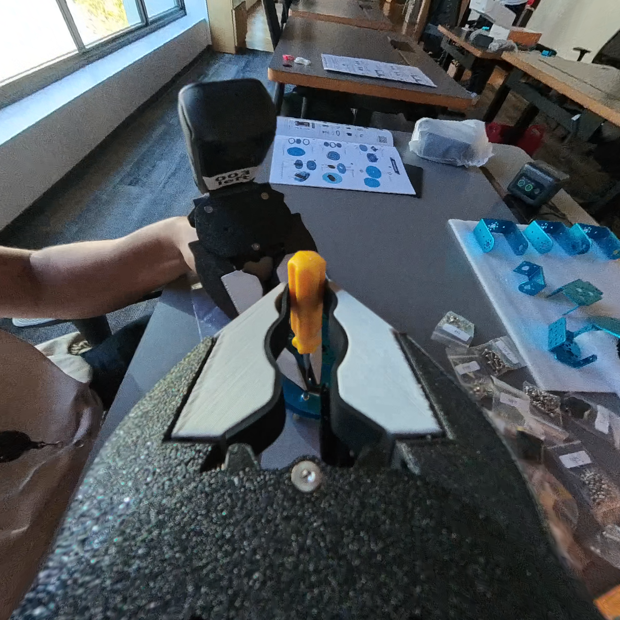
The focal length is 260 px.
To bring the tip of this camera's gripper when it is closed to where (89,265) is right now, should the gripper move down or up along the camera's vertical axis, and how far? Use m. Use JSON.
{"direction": "up", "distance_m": 0.039}

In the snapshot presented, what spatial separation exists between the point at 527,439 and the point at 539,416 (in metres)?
0.041

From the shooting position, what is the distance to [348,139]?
0.618m

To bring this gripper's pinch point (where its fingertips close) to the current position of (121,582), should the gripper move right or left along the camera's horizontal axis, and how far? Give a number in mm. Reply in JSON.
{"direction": "left", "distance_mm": 28}

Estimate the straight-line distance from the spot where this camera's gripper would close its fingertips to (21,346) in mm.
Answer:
364

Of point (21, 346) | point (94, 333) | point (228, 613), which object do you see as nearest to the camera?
point (228, 613)

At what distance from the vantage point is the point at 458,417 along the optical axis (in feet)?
0.218

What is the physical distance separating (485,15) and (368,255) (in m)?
3.231

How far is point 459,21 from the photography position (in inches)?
115.50

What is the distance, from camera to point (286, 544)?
0.043 metres

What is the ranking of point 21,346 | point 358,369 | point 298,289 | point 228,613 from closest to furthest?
point 228,613
point 358,369
point 298,289
point 21,346

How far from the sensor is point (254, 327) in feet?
0.323

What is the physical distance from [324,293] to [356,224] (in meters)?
0.342

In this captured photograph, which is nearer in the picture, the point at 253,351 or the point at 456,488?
the point at 456,488

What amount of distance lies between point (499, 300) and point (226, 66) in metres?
4.512

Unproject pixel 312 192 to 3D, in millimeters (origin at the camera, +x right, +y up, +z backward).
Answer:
(4, 217, -481)

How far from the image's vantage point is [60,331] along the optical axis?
104.7 cm

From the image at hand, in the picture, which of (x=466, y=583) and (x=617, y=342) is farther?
(x=617, y=342)

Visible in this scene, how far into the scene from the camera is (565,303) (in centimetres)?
37.1

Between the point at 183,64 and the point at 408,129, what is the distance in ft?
9.003

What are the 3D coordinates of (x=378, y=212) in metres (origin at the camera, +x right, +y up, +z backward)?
(0.124, 0.174, -0.466)

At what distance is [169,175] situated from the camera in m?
1.791

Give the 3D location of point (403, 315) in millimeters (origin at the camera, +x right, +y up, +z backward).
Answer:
(120, -7, -335)

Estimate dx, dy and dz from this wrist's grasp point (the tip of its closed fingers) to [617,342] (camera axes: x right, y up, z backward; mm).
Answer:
(374, -55, -164)

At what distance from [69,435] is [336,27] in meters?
2.214

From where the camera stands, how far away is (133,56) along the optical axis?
2.189 meters

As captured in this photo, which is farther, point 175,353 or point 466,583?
point 175,353
